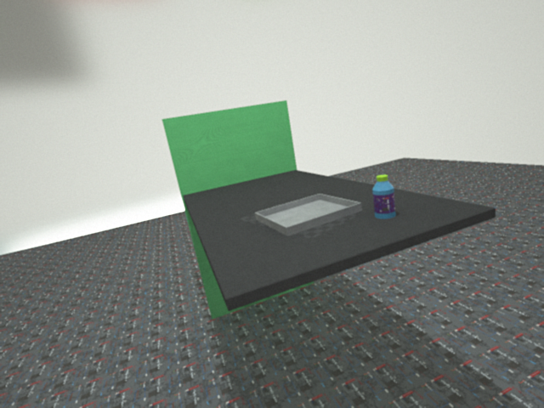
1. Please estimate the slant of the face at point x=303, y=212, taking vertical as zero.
90°
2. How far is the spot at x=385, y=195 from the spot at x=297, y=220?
28.2 centimeters
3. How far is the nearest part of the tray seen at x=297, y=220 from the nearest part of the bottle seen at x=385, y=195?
6.2 centimeters
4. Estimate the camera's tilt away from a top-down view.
76°
